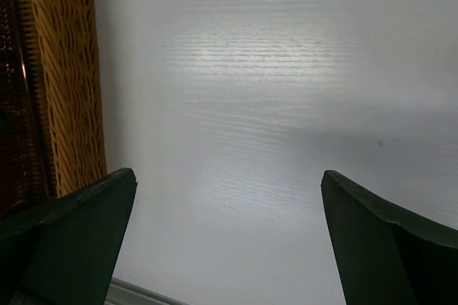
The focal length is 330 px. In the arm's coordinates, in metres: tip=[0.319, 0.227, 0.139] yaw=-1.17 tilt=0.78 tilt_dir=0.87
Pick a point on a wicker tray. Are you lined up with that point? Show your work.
Wicker tray: at (32, 47)
Spot straight below the gripper: (297, 133)
Error right in the picture ≈ -0.282 m
Error up in the picture ≈ 0.073 m
Picture right, in the arm's axes = (cos(yaw), sin(yaw)) = (cos(-1.17), sin(-1.17)) = (0.390, -0.921)
Picture up, in the arm's axes = (-sin(yaw), cos(yaw)) = (0.921, 0.390)
Move = error right × picture right + error up × picture up = -0.282 × (0.390, -0.921) + 0.073 × (0.921, 0.390) = (-0.043, 0.288) m
Target = tip + move = (0.319, 0.227) + (-0.043, 0.288) = (0.276, 0.515) m
Length of the move = √((-0.043)² + 0.288²) = 0.291 m
Lined up (within 0.02 m)? 0.291 ≥ 0.02, so no
